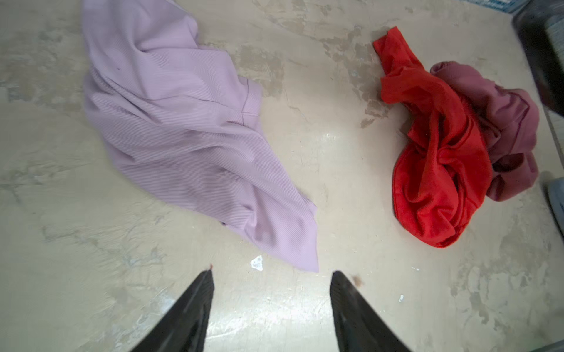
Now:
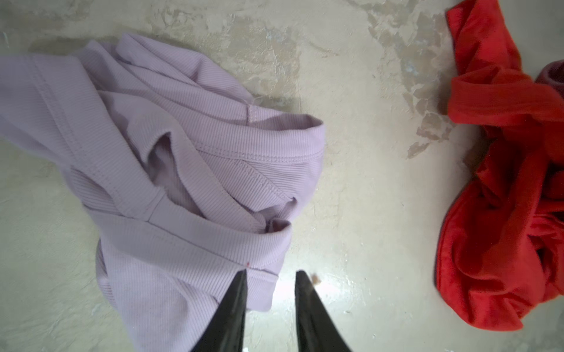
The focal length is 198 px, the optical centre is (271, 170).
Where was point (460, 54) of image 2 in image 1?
[384, 65]
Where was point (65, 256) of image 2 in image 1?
[138, 184]
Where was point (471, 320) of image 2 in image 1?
[422, 235]
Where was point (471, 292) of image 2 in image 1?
[418, 213]
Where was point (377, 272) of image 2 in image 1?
[350, 205]
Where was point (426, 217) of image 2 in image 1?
[381, 167]
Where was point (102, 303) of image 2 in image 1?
[161, 217]
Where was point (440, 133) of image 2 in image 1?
[381, 113]
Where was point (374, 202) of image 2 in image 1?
[342, 156]
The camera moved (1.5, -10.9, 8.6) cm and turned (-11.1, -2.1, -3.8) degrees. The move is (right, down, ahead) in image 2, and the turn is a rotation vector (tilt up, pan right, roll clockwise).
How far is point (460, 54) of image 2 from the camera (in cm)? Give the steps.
Match in image 1: (384, 65)
Lens distortion: small, but non-square pixels can throw off triangulation
Depth: about 24.0 cm
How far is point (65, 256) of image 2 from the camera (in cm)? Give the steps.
Match in image 1: (138, 184)
Lens distortion: small
Corrected for the turn = (138, 184) rotated by (11.1, 2.1, 3.8) degrees = (148, 137)
Disparity in y = 137 - 256 = -119 px
Pixels from centre = 137 - 170 = -33 px
Depth = (focal length * move down - pixels from centre * move ahead) / disparity = (198 * (-10.9) - (-33) * 8.6) / (-119) = (-2158.2 - (-283.8)) / (-119) = -1874.4 / (-119) = 15.8 cm
